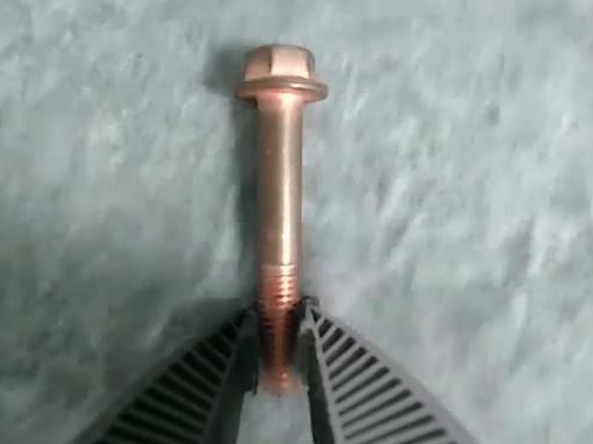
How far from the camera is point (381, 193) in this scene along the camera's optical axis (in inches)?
4.90

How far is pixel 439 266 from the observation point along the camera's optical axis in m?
0.12

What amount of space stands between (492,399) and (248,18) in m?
0.11

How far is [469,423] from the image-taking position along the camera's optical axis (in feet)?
0.41

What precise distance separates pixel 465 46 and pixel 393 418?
0.286 ft

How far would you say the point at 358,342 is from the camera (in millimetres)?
104

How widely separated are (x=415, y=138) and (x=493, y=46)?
29 millimetres

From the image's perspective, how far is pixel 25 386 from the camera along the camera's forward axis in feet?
0.39

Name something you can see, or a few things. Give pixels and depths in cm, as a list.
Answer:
- copper bolt (279, 184): 11.2 cm

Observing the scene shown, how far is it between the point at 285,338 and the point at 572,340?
70mm

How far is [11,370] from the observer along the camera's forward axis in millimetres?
118

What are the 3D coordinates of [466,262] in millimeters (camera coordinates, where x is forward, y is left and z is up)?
(125, -40, -9)

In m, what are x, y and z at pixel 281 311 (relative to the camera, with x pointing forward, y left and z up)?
(0.114, 0.003, -0.019)

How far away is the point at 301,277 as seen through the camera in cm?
12.1

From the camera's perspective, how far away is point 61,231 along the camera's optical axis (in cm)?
11.9
